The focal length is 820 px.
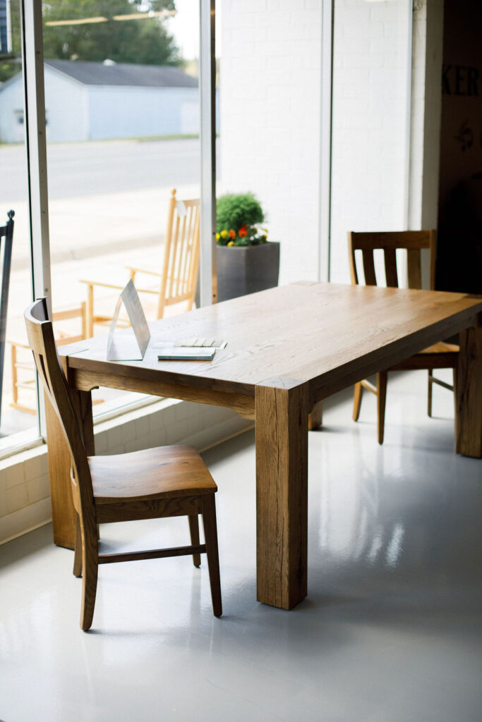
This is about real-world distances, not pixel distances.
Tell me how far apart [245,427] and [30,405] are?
1394mm

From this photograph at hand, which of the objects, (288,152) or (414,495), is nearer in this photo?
(414,495)

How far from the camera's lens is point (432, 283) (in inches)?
183

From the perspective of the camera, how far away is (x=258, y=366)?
259 centimetres

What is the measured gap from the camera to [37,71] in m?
2.93

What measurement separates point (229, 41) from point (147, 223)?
1030 millimetres

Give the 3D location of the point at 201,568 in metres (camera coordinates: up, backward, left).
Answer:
(-0.73, -2.87, 0.14)

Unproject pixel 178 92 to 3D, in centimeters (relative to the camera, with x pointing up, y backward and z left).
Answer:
(128, -389, 30)

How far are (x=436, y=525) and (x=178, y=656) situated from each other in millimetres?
1290

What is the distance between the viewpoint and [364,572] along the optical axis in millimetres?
2836

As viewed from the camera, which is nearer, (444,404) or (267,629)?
(267,629)

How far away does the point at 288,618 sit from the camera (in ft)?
8.35

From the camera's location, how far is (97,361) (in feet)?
8.68

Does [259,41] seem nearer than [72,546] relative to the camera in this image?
No

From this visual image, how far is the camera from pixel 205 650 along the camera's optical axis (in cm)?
237

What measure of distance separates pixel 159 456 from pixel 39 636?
2.17 feet

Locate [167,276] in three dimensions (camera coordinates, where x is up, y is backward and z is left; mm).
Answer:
(431, -4129, 372)

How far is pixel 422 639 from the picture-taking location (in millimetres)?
2422

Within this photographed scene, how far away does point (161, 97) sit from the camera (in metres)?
3.87

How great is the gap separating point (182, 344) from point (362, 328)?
721 mm

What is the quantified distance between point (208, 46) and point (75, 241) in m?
1.12

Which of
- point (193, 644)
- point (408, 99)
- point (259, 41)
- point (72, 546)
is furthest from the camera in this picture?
point (408, 99)

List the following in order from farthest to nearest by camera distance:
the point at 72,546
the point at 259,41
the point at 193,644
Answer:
1. the point at 259,41
2. the point at 72,546
3. the point at 193,644
